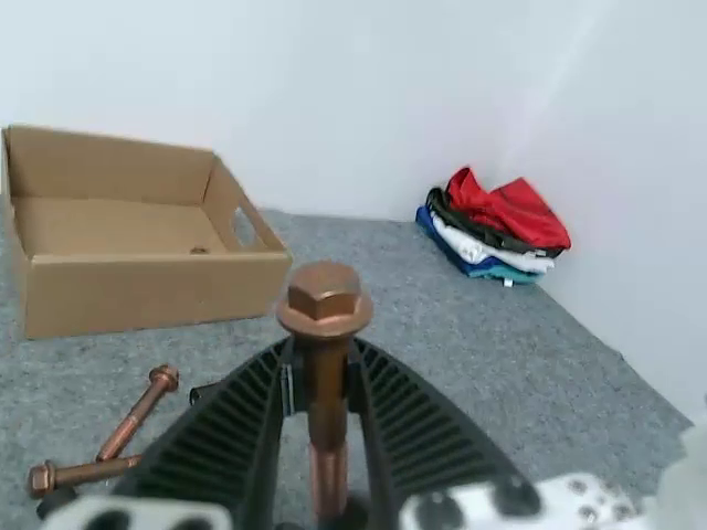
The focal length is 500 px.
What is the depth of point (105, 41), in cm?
41.7
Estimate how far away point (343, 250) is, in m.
0.61
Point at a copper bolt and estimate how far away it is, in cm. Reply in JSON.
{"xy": [162, 375], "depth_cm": 33.9}
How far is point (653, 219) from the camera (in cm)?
63.8
